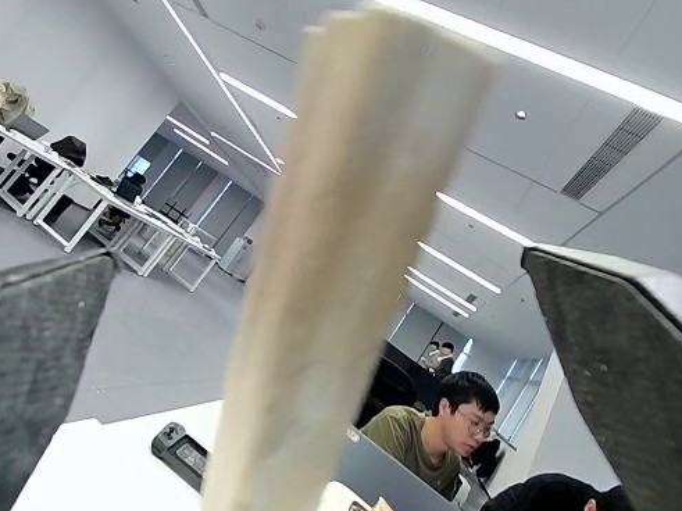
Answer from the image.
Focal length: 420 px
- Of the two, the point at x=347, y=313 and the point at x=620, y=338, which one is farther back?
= point at x=347, y=313
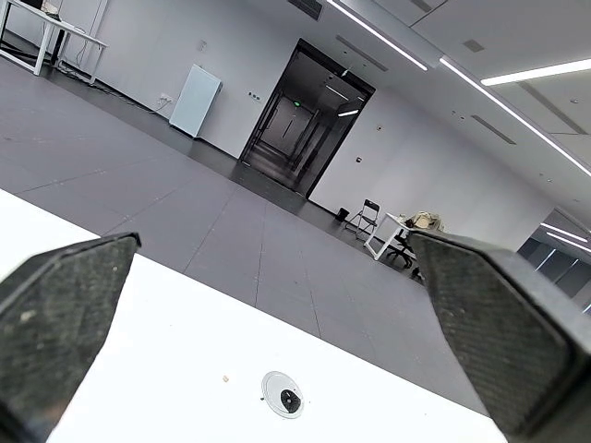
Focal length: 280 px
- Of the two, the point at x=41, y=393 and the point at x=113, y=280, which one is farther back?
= point at x=113, y=280
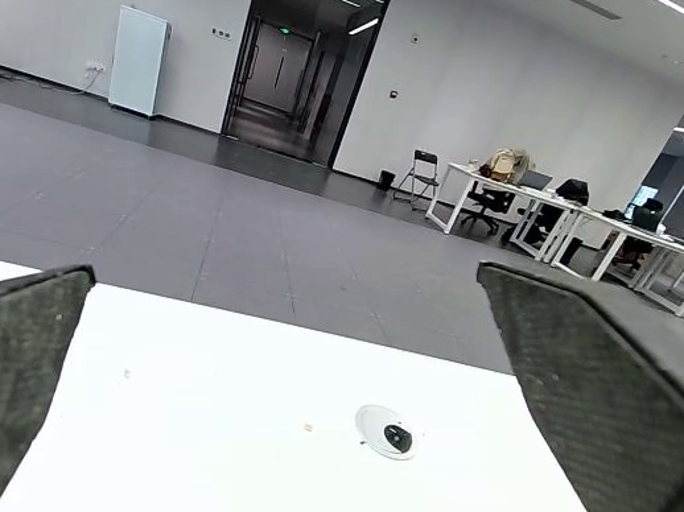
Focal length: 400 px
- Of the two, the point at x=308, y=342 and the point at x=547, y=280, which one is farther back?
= point at x=308, y=342
